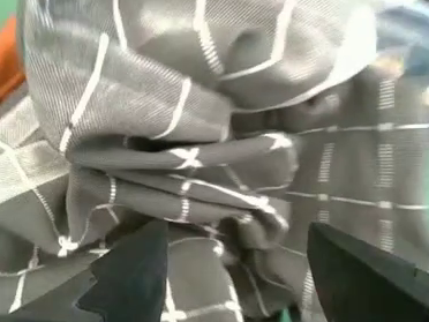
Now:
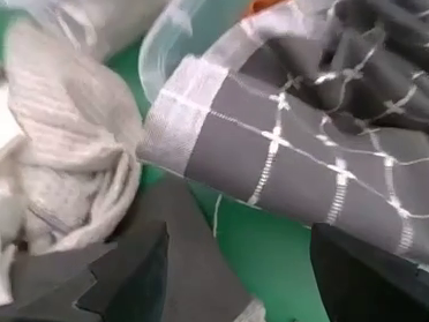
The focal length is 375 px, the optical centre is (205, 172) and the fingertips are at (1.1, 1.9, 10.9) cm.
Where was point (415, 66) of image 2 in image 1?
[182, 175]
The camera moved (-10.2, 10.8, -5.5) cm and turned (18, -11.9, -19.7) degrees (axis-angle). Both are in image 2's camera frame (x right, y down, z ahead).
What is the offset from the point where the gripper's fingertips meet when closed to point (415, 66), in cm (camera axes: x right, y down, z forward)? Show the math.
Same point in image 1: (182, 175)
Lens distortion: small
Without the rotation = (182, 175) rotated by (-18, 11.9, 19.7) degrees = (239, 301)
Parallax in y = 301 - 66 = 235 px
Pixels from centre = 301 - 172 = 129 px
Depth = (focal length * move down - pixels from centre * move ahead) / parallax = (375 * 10.8 - 129 * (-5.5)) / 235 = (4050 - (-709.5)) / 235 = 4759.5 / 235 = 20.3 cm
Right of the camera = (x - centre x) * depth / focal length = (415 - 205) * 20.3 / 375 = 11.4 cm
Down from the camera = (y - centre y) * depth / focal length = (66 - 172) * 20.3 / 375 = -5.7 cm
Offset = (right, down, depth) - fingertips = (11.4, -5.7, 20.3) - (1.1, 1.9, 10.9) = (10.3, -7.6, 9.4) cm
Between the fingers? no
